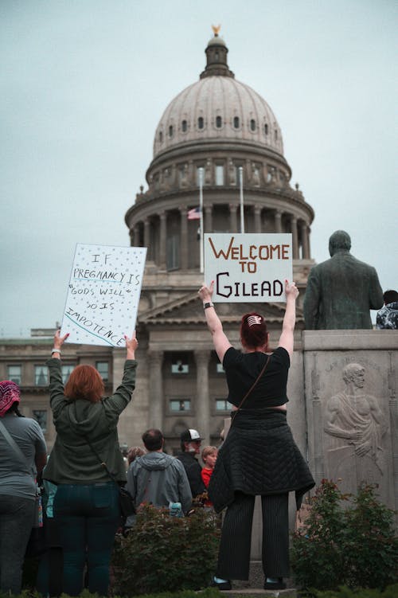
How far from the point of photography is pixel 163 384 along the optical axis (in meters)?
65.4

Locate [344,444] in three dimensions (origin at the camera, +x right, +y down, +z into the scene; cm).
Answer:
(166, 166, 988)

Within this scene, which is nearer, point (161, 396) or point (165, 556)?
point (165, 556)

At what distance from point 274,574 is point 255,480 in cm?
77

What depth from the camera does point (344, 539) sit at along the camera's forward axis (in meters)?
7.84

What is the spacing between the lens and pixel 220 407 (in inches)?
2569

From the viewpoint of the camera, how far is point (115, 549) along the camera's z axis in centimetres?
881

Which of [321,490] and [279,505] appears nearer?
[279,505]

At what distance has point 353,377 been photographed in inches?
396

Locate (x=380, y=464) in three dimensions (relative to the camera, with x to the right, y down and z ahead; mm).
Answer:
(2062, 1885, 9836)

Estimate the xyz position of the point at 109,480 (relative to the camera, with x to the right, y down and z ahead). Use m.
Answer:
(-0.80, 1.62, 7.71)

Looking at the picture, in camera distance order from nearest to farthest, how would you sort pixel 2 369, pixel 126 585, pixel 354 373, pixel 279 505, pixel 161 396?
pixel 279 505 → pixel 126 585 → pixel 354 373 → pixel 161 396 → pixel 2 369

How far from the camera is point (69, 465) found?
7.71 meters

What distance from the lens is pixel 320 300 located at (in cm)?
1134

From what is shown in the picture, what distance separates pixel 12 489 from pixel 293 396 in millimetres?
3725

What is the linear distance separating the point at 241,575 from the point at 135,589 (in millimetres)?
1862

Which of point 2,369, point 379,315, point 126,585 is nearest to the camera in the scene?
point 126,585

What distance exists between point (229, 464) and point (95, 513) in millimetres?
1313

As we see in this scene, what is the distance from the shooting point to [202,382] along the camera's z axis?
6344 centimetres

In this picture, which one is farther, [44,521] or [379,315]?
[379,315]

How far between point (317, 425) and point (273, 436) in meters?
2.82

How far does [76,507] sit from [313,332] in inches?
157

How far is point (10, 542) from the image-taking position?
7785mm
